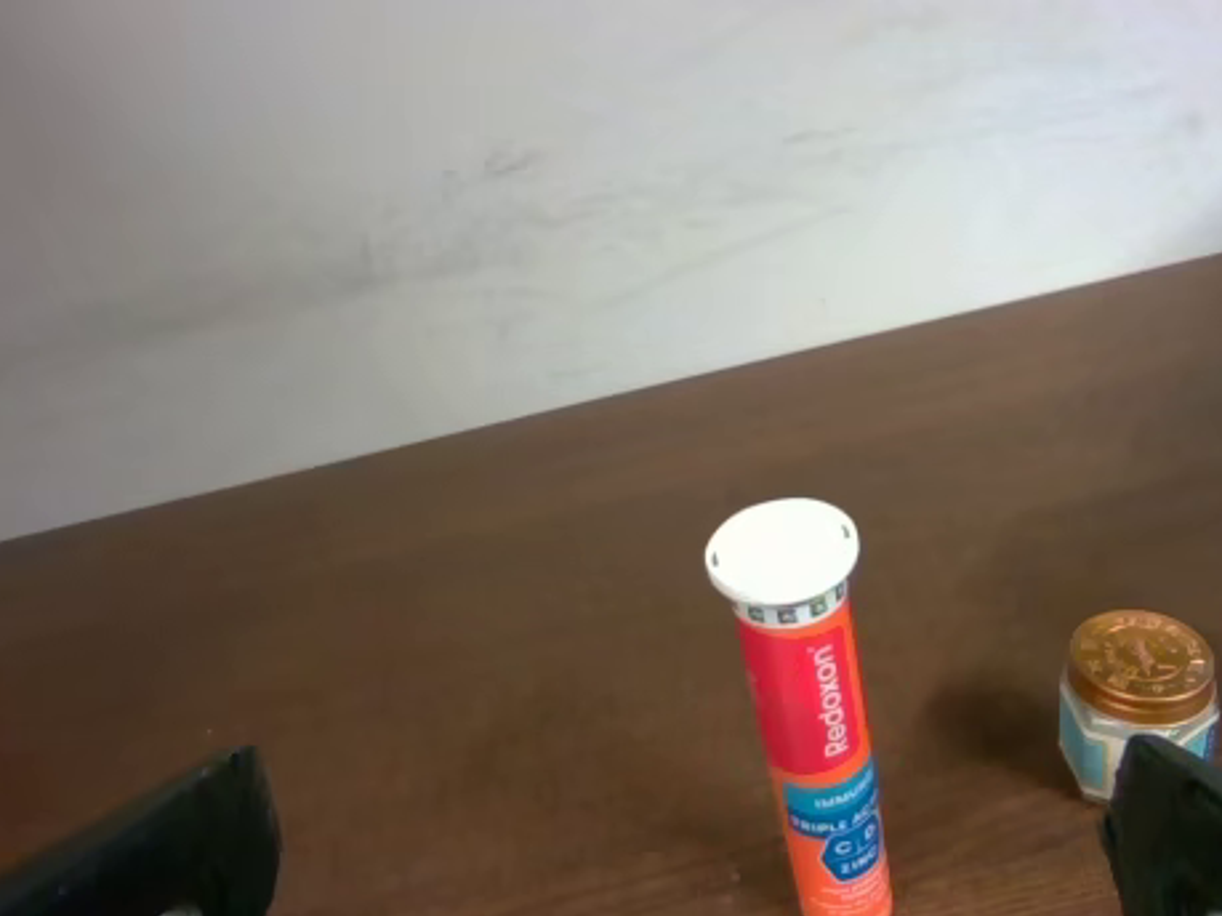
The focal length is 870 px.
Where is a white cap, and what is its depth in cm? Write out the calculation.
Pixel: (784, 549)
Endpoints: (706, 552), (858, 552)
Span in the image = 858 - 706 = 152 px
True span ≈ 3.2 cm
Distance from the camera = focal length × true span / span in the image = 870 × 3.2 / 152 = 18.3 cm
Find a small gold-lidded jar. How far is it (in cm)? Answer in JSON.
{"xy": [1138, 688], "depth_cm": 24.0}
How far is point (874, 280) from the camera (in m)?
0.607
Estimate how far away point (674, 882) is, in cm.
27.8
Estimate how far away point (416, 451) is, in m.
0.613
